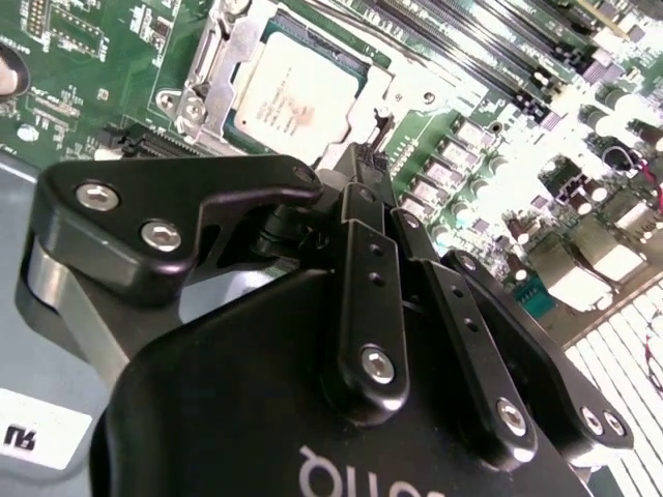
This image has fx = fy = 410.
By my estimate, the spot at column 621, row 225 is 18 cm from the camera.
The camera depth at the spot at column 323, row 23 is 15 cm.
Measured in 3D, the distance from the spot at column 621, row 225 to the spot at column 620, row 154 is 3 cm.
